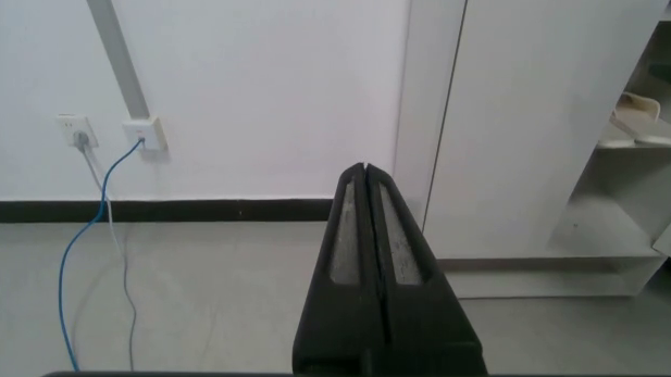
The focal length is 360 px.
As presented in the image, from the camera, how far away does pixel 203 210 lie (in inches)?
32.70

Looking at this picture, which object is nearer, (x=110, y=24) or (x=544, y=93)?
(x=544, y=93)

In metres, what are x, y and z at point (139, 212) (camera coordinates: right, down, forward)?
(-0.464, 0.057, 0.830)

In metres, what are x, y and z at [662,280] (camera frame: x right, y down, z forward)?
(0.711, 0.201, 0.758)

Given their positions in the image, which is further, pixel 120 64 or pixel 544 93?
pixel 120 64

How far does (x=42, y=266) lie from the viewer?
0.761 meters

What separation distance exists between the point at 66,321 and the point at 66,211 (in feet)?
0.910

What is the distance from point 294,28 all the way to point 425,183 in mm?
361

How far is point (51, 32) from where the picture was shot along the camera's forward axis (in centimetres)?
61.5

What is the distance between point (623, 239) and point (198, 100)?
86.0 centimetres

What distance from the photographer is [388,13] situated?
61.8 centimetres

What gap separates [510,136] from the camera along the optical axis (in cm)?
48.5

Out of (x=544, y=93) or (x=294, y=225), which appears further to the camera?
(x=294, y=225)

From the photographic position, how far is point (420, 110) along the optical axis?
54.4 centimetres

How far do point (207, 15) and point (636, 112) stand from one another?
788 millimetres

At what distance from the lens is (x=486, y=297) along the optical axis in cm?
71.3

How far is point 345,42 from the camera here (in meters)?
0.645
